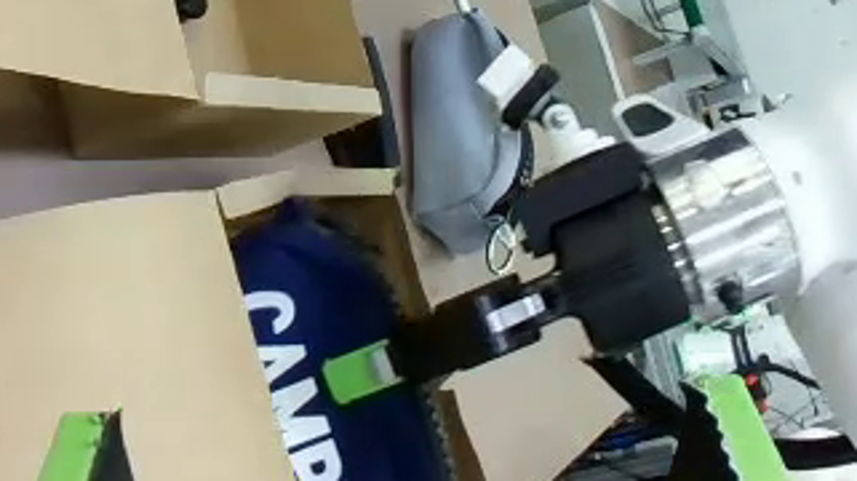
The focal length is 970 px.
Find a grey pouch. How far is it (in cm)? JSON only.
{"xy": [468, 156], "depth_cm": 76.1}
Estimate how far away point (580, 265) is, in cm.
42.9
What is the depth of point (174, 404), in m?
0.365
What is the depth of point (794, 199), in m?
0.412
